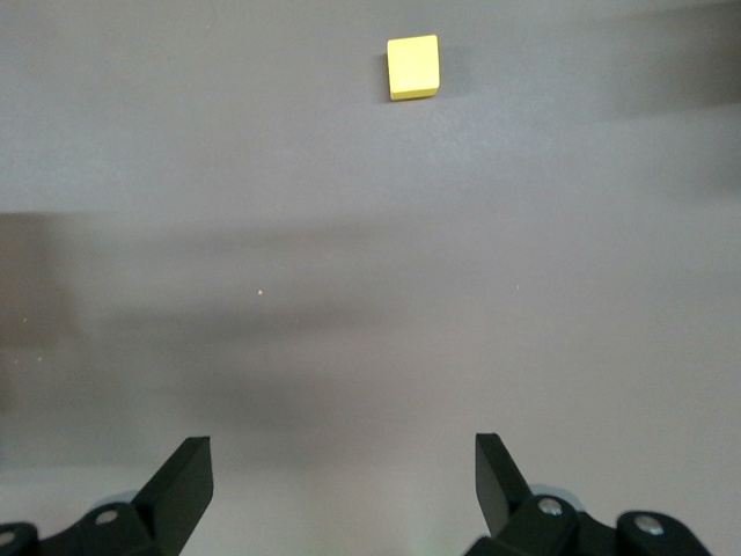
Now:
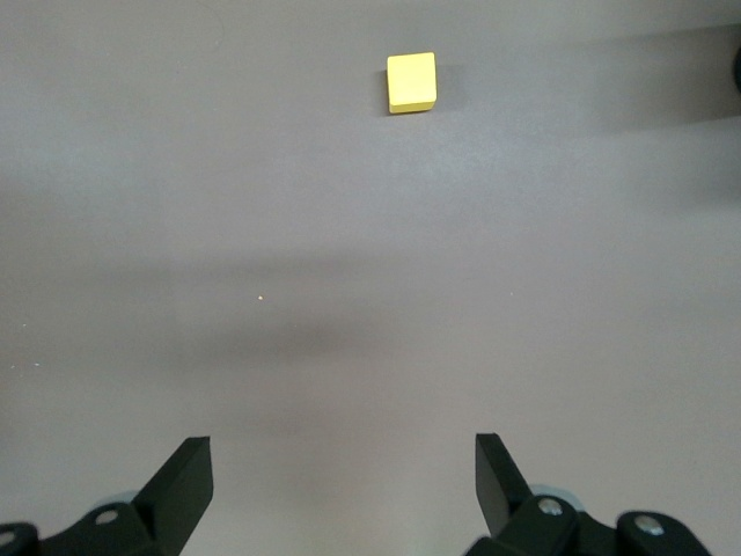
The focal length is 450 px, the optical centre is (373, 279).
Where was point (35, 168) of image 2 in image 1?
[27, 160]
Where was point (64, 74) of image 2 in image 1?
[51, 62]
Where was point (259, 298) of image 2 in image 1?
[259, 292]
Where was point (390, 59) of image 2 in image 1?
[391, 42]
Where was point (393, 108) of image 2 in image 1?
[394, 94]
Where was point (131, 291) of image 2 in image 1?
[129, 285]
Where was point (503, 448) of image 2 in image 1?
on the gripper
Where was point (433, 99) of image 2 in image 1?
[436, 84]
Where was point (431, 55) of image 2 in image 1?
[434, 37]
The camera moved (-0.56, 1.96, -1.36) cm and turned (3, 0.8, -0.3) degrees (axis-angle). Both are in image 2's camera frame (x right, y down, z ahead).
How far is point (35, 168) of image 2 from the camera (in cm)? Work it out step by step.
Same point in image 1: (27, 160)
Lens distortion: small
Corrected for the turn = (27, 160) rotated by (-3, -0.8, 0.3) degrees = (22, 182)
Disparity in y = 182 - 168 = 14 px
Pixels from centre = 182 - 279 = -97 px
Depth = (focal length * move down - pixels from centre * move ahead) / disparity = (450 * 1.96 - (-97) * (-1.36)) / 14 = (882 - 131.92) / 14 = 750.08 / 14 = 53.6 cm
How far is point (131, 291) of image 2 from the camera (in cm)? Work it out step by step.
Same point in image 1: (129, 285)
Lens distortion: small
Corrected for the turn = (129, 285) rotated by (-3, -0.8, 0.3) degrees = (120, 307)
Disparity in y = 307 - 291 = 16 px
Pixels from centre = 307 - 279 = 28 px
Depth = (focal length * move down - pixels from centre * move ahead) / disparity = (450 * 1.96 - 28 * (-1.36)) / 16 = (882 - (-38.08)) / 16 = 920.08 / 16 = 57.5 cm
